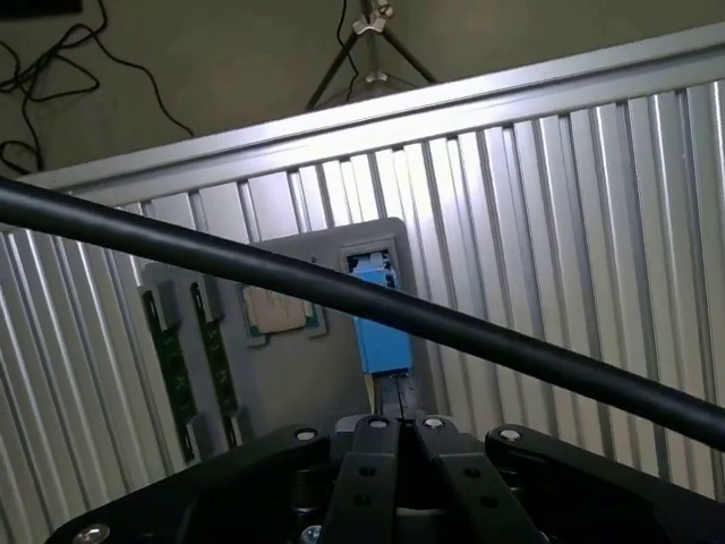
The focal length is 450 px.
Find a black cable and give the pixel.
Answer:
(339, 288)

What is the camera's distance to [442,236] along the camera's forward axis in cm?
33.1

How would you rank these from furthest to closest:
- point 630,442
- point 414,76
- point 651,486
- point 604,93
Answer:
point 414,76
point 630,442
point 604,93
point 651,486

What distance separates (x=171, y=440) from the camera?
36.5 cm

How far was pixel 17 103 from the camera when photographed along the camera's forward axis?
1176 millimetres

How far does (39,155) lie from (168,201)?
1.149 metres

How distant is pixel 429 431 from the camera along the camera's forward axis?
110mm

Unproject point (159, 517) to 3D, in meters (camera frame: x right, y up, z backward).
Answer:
(-0.035, -0.041, -0.076)

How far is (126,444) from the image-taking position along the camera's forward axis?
1.209 feet

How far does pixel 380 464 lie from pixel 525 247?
0.893ft

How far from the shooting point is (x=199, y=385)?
35.1cm

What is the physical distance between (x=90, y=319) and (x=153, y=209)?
10.6cm

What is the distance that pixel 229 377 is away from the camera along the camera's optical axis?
0.344m

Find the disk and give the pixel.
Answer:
[377, 322]

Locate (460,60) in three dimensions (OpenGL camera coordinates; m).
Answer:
(0.247, 0.543, -1.112)

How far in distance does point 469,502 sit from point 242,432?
29.3 centimetres

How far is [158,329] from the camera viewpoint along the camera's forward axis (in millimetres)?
326

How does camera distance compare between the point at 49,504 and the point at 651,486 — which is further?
the point at 49,504

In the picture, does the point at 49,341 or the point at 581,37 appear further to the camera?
the point at 581,37
